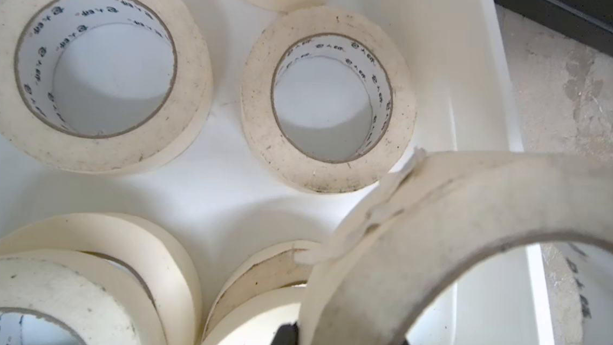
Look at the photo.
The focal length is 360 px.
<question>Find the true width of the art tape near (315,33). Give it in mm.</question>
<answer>113 millimetres</answer>
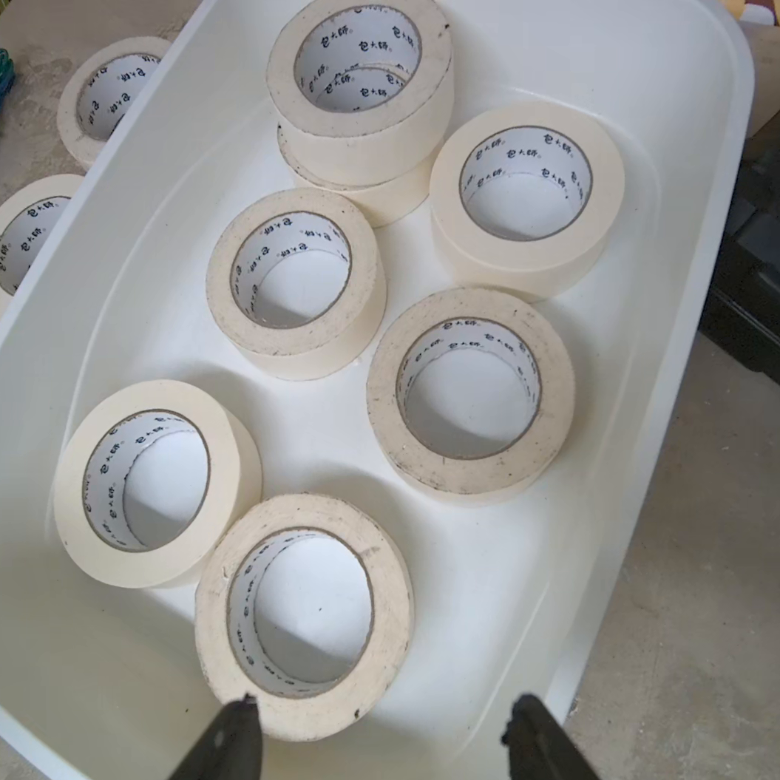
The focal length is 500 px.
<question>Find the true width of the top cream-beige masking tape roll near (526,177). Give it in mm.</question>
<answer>114 millimetres</answer>
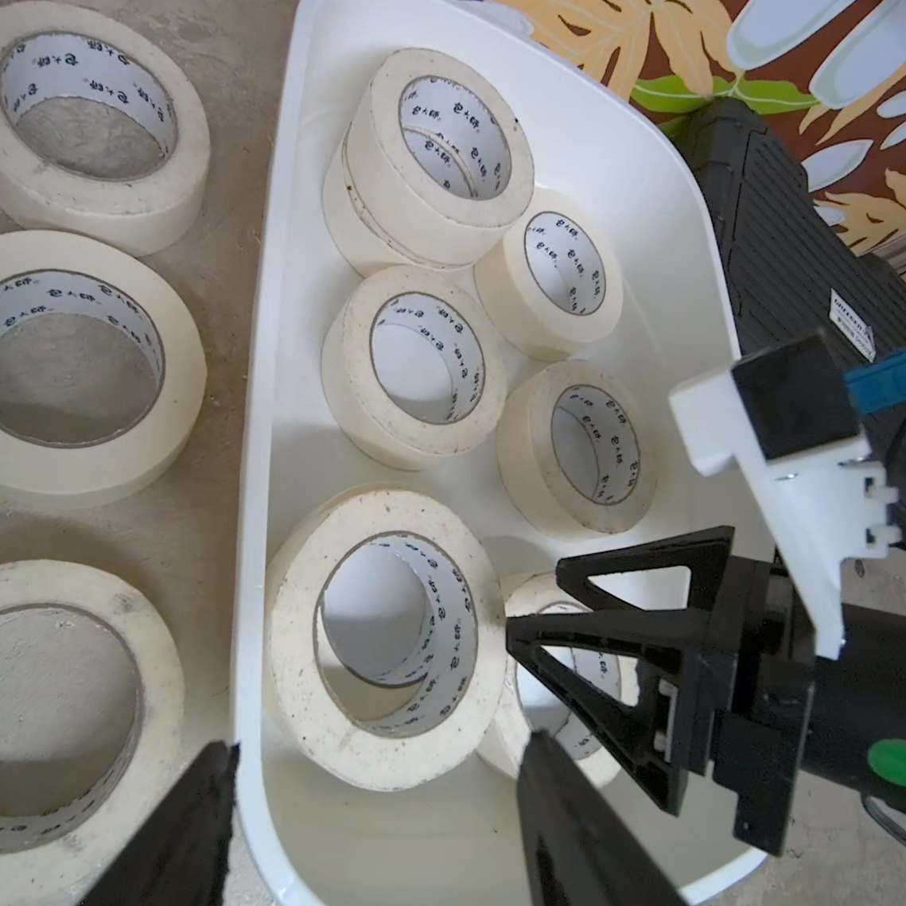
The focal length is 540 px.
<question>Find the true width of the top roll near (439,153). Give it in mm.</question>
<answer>108 millimetres</answer>
